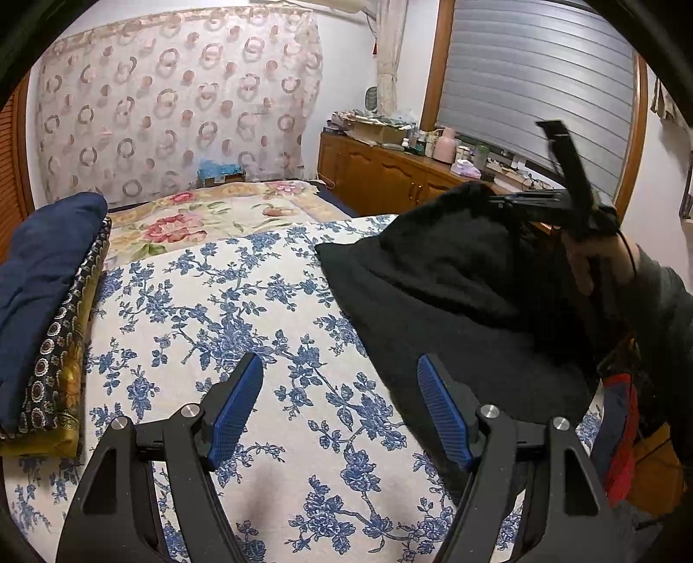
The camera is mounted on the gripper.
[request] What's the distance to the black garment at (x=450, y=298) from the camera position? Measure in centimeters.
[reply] 26
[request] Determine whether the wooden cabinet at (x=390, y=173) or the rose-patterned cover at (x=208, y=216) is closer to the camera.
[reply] rose-patterned cover
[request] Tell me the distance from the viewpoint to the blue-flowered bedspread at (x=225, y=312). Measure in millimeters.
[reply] 236
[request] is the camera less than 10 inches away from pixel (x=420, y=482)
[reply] yes
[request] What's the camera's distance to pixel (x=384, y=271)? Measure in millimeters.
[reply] 303
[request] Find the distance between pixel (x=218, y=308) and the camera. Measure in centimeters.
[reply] 24
